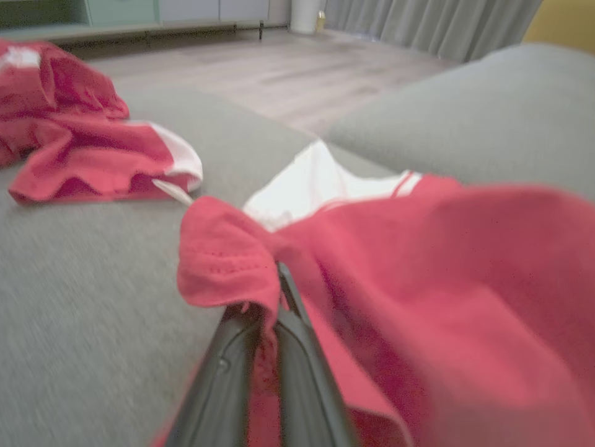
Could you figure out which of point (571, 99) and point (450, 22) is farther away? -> point (450, 22)
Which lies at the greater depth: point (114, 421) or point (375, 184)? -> point (375, 184)
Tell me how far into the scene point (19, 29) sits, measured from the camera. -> approximately 1.51 m
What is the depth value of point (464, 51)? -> approximately 3.08 m
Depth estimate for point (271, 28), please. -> approximately 3.19 m
